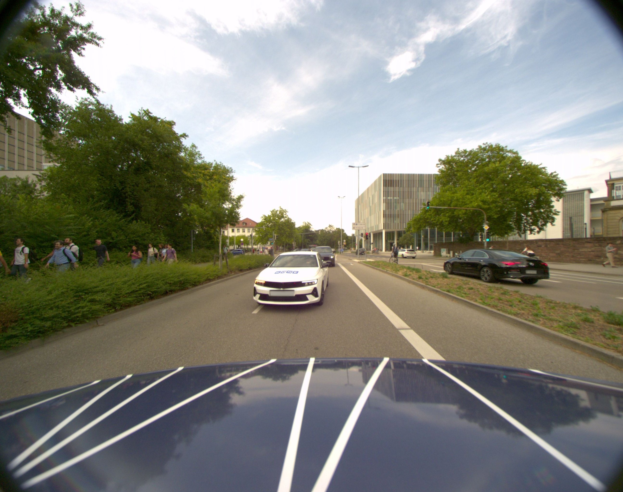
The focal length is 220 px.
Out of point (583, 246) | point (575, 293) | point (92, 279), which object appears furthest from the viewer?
point (583, 246)

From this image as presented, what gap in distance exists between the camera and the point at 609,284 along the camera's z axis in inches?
394

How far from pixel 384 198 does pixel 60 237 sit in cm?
7942

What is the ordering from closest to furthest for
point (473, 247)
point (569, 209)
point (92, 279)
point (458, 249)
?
point (92, 279) < point (473, 247) < point (458, 249) < point (569, 209)

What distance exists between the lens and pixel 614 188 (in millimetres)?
28642

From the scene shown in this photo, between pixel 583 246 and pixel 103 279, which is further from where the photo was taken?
pixel 583 246

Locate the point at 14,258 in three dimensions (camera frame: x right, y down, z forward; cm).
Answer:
(-1024, 43, 761)

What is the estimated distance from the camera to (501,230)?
28960mm

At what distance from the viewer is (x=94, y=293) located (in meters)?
4.81

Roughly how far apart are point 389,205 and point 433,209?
1990 inches

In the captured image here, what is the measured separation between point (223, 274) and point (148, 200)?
24.6 feet

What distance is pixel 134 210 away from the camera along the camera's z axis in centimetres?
1664

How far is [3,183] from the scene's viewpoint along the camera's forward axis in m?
30.9

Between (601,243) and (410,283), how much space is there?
21432 mm

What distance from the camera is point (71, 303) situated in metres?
4.39

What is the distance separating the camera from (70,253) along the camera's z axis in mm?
8169

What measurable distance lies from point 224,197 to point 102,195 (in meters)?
10.9

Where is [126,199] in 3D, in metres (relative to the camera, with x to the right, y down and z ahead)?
(-13.42, -3.40, 16.08)

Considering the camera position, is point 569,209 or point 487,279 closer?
point 487,279

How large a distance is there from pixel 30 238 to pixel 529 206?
141ft

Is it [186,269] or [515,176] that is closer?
[186,269]

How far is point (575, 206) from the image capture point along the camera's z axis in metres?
44.1

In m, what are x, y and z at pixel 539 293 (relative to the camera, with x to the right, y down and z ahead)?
(8.01, 1.66, 7.62)
